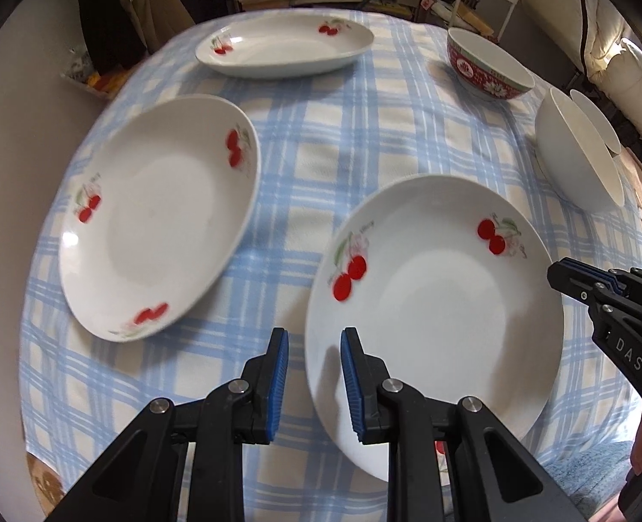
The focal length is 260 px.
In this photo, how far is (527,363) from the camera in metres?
0.132

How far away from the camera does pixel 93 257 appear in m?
0.156

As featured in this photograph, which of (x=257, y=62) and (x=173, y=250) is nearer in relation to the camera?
(x=173, y=250)

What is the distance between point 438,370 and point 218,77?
0.314 meters

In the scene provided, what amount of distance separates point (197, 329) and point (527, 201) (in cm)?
27.2

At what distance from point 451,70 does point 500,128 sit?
0.094 metres

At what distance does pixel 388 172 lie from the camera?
173 mm

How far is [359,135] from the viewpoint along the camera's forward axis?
180mm

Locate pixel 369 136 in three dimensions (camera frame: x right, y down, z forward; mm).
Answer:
(36, -93, 180)

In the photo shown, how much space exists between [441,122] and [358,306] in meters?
0.170

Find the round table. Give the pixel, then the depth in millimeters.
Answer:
(327, 131), 179 millimeters

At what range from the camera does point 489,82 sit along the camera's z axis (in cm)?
17.9

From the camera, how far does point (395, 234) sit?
0.149 metres

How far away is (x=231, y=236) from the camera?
14.0cm

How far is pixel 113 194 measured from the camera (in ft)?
0.571

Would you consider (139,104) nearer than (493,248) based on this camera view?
No

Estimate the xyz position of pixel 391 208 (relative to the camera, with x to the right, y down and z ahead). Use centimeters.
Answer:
(3.9, -2.9, 14.1)

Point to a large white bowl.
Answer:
(575, 152)

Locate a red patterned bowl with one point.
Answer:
(490, 71)

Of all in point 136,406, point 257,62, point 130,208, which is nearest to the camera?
point 136,406
